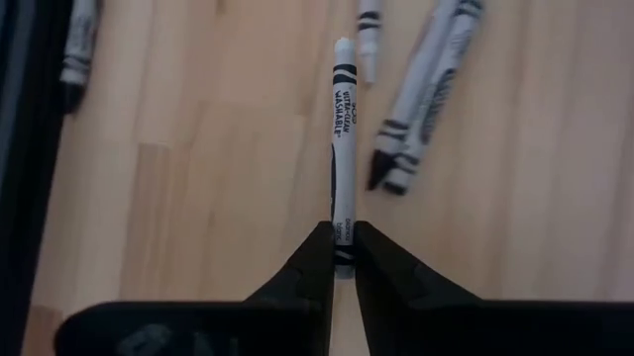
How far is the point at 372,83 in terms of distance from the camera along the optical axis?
122mm

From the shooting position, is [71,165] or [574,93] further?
[71,165]

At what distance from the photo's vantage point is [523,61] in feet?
0.378

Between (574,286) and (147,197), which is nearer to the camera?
(574,286)

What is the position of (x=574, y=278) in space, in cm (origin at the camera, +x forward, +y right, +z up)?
(11.0, 8.8, -3.4)

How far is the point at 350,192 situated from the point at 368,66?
0.169ft

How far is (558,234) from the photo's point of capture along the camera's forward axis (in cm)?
11.1

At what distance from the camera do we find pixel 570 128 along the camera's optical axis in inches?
4.42

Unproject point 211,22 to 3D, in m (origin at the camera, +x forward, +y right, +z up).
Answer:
(0.132, -0.045, 0.066)

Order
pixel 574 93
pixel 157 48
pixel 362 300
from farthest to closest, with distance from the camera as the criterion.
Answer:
pixel 157 48 > pixel 574 93 > pixel 362 300

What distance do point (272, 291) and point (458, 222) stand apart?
0.081m

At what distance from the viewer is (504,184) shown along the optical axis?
0.375 feet

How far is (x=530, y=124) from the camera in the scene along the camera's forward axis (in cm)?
11.4

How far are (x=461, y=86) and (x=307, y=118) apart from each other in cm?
5.8

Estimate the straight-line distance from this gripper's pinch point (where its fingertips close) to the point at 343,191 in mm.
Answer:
17

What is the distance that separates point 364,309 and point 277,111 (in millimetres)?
79

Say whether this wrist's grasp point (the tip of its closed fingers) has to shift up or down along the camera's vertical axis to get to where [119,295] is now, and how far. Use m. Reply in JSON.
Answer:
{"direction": "down", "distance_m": 0.028}

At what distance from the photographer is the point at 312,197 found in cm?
12.3

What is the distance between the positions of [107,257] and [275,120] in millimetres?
91

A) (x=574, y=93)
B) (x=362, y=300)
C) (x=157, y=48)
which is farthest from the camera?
(x=157, y=48)

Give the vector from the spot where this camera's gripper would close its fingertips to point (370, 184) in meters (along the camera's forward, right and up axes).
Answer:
(0.008, 0.009, 0.018)

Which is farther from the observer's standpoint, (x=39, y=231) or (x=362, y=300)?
(x=39, y=231)

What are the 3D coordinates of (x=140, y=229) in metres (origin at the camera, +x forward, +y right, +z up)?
(0.132, -0.074, -0.020)

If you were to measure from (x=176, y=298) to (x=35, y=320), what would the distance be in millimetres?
66

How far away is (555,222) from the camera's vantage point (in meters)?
0.112

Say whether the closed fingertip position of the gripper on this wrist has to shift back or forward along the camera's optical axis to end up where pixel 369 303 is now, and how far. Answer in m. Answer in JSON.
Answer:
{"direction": "back", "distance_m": 0.027}

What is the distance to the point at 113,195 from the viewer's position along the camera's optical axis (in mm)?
134
